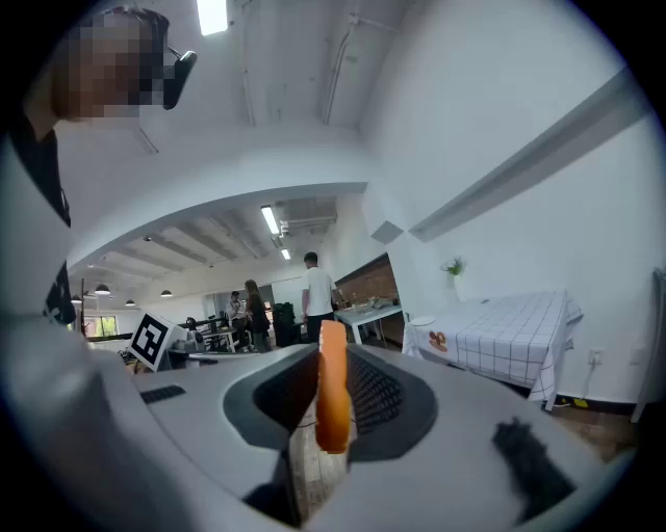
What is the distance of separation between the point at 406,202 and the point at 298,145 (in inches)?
53.53

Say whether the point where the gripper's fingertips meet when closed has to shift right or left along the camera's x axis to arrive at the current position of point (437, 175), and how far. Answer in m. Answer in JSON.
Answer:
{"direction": "right", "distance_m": 0.746}

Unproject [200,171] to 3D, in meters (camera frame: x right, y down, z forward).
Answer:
(-1.522, -1.057, 1.304)

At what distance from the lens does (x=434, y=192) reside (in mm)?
994

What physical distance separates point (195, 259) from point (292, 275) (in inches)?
158.43

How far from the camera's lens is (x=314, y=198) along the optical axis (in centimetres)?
338.9

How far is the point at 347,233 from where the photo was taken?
10.683ft

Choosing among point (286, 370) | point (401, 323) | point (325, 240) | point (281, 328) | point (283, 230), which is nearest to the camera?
point (286, 370)

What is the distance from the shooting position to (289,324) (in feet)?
8.126

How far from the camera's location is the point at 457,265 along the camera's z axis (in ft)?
3.320

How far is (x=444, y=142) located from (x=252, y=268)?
678.5 centimetres

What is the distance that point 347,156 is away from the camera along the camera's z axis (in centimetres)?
162.0

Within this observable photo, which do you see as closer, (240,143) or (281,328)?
(240,143)

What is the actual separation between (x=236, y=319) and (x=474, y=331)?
4.269 metres

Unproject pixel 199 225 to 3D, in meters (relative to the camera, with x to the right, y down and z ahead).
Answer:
(-3.820, -1.100, 3.575)

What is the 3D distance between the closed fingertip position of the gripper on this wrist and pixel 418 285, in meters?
1.460

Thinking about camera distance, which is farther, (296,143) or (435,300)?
(296,143)

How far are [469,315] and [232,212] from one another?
454.1 centimetres

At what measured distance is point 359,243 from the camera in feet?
8.928

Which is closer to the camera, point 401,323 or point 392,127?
point 392,127

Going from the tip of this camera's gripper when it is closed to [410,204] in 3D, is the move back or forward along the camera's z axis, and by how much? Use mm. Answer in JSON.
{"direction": "forward", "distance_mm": 1168}

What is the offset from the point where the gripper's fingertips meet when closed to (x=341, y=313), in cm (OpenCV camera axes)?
(12.1, 68.4, 221.1)

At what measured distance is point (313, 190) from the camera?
5.189 ft

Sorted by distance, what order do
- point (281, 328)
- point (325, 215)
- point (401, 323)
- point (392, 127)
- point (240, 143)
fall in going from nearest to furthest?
point (392, 127), point (240, 143), point (401, 323), point (281, 328), point (325, 215)

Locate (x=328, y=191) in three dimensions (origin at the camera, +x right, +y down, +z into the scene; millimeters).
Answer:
(-67, -818, 1659)

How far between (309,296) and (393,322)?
4.433 ft

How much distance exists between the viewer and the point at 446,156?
2.595 ft
